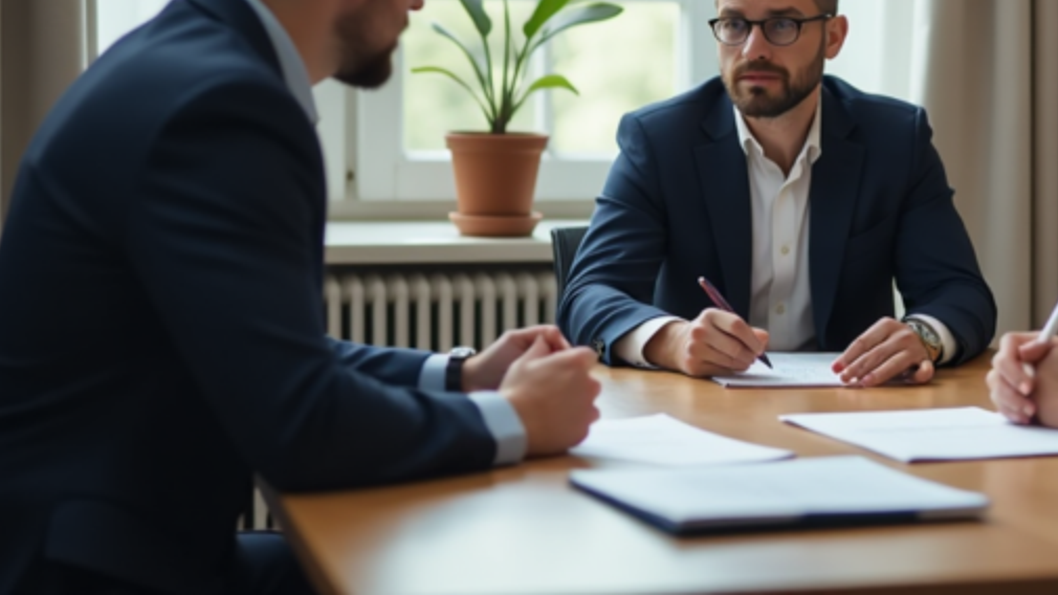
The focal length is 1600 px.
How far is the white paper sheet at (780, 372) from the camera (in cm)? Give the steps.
Edge pixels: (713, 378), (839, 376)
Actual size ≈ 17.2 cm
Apparent size = √((839 - 713)² + (378 - 376)²) = 126 px
Depth = focal length × actual size / apparent size = 1600 × 17.2 / 126 = 218.4 cm
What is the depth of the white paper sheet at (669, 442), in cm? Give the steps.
Edge pixels: (589, 431), (792, 453)
Actual size ≈ 21.3 cm
Apparent size = √((792 - 589)² + (453 - 431)²) = 204 px
Depth = focal length × actual size / apparent size = 1600 × 21.3 / 204 = 167.1 cm
